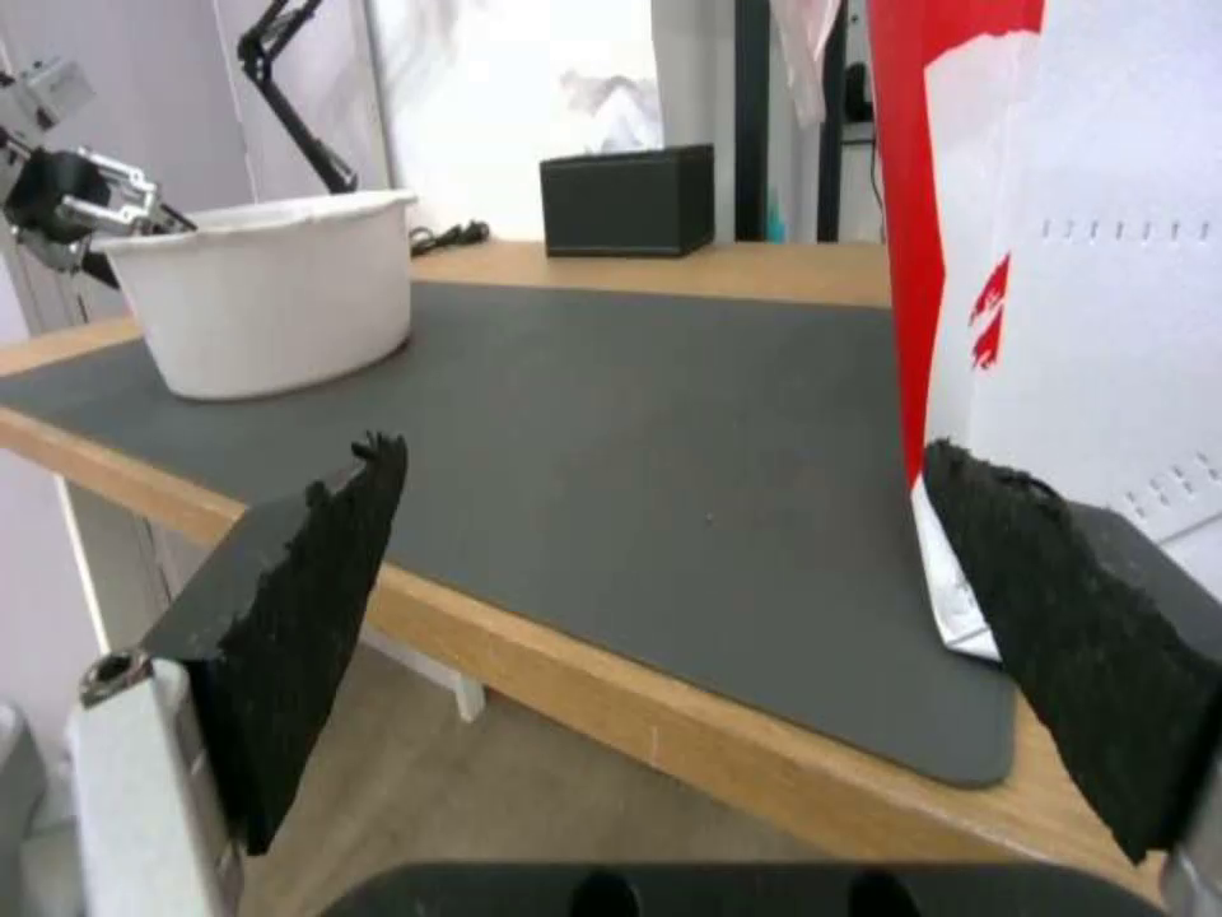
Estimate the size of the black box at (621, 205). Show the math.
Real span ≈ 22.7 cm
Edge pixels: (543, 212), (713, 198)
Span in pixels = √((713 − 543)² + (212 − 198)²) = 171 px
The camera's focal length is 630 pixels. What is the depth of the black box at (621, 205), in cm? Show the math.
Distance = focal length × real span / span in pixels = 630 × 22.7 / 171 = 83.6 cm
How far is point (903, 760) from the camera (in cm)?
17.9
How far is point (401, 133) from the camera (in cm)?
111.4
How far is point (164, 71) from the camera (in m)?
1.103
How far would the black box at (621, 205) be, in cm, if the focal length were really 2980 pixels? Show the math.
Distance = focal length × real span / span in pixels = 2980 × 22.7 / 171 = 395.6 cm
